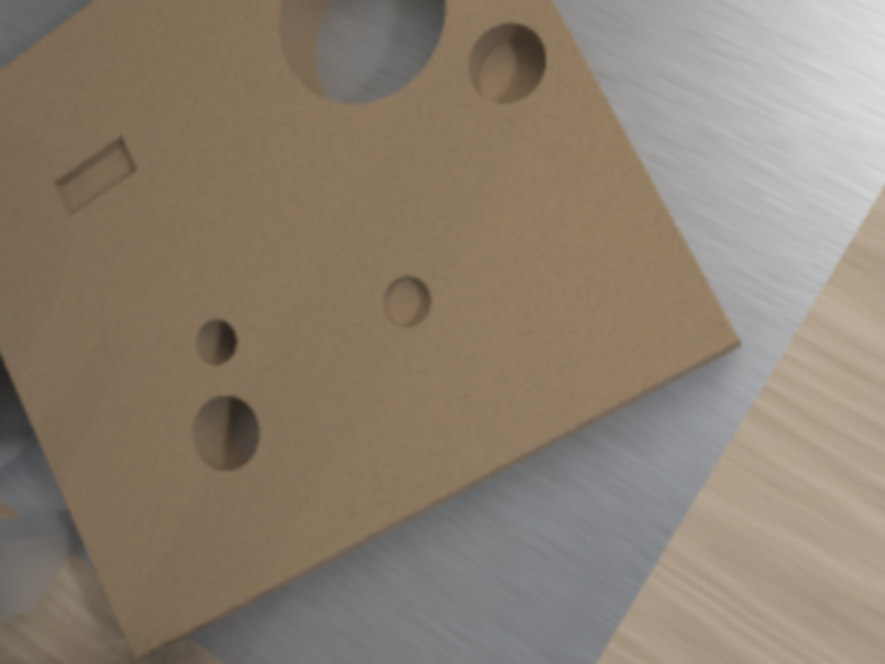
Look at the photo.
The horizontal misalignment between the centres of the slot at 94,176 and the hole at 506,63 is 13 cm.
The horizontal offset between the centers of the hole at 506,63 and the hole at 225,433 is 13 cm.
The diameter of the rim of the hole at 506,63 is 2 cm.
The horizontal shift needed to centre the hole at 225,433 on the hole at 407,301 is 7 cm.
